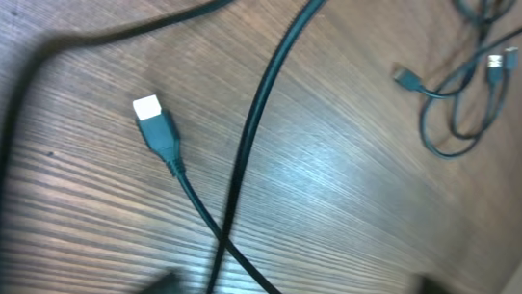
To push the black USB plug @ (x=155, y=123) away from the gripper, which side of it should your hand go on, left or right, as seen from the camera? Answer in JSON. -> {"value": "right"}
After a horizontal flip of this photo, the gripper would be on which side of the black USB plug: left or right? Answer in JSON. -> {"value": "left"}
